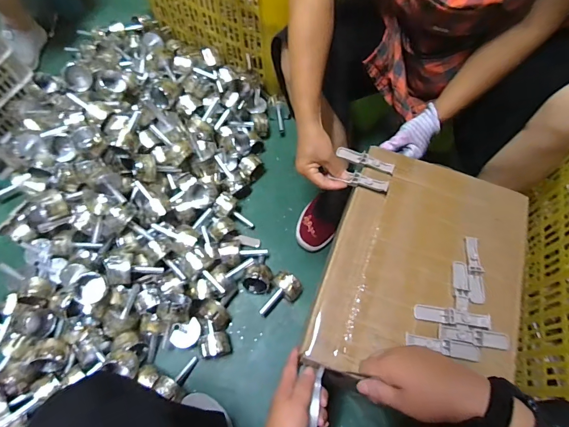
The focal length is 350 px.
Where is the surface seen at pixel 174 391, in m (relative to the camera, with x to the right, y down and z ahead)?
(-0.210, 0.340, 0.674)

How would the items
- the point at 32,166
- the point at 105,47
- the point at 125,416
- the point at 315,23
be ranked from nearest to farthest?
1. the point at 125,416
2. the point at 315,23
3. the point at 32,166
4. the point at 105,47

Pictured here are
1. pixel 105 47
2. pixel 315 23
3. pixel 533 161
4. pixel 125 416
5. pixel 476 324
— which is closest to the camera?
pixel 125 416

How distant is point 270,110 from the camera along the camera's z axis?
3.309 ft

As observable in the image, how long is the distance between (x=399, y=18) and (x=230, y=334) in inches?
29.22

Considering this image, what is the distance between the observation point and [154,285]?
0.752m

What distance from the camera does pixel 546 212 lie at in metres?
0.859

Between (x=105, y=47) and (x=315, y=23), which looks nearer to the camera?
(x=315, y=23)

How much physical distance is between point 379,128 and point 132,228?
0.689 metres

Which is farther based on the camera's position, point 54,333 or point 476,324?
point 54,333

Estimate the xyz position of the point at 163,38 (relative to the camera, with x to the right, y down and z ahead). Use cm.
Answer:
(-36.5, -52.8, 106.7)

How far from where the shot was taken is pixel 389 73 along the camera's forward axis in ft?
2.430

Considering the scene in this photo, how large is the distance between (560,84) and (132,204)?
85.1 cm

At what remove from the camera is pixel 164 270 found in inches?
30.19

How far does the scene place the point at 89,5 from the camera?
1170 mm

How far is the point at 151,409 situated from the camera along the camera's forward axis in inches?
15.31

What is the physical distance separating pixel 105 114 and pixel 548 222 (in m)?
1.029

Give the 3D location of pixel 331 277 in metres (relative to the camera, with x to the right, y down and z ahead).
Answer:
(0.070, 0.095, 0.527)

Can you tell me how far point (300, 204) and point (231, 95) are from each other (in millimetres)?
329

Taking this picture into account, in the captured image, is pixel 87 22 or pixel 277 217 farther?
pixel 87 22

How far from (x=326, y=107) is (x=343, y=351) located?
17.83 inches

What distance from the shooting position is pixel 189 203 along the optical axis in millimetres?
838

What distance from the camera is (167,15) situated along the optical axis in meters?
1.022
